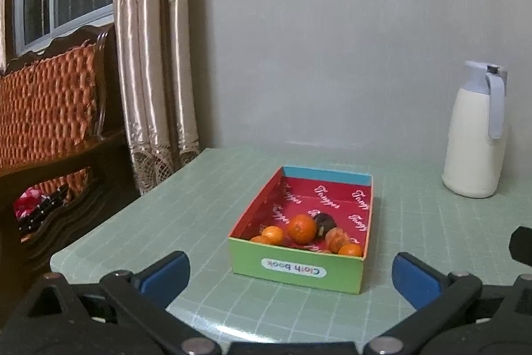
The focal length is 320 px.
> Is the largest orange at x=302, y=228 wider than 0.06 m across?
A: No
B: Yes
A
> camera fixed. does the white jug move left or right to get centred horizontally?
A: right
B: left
B
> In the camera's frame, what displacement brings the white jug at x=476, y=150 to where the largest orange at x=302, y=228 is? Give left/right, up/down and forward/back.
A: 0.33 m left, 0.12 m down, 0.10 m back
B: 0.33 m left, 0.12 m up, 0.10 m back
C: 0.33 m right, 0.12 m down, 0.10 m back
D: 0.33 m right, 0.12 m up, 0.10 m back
A
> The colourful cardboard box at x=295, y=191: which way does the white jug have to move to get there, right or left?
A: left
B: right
A
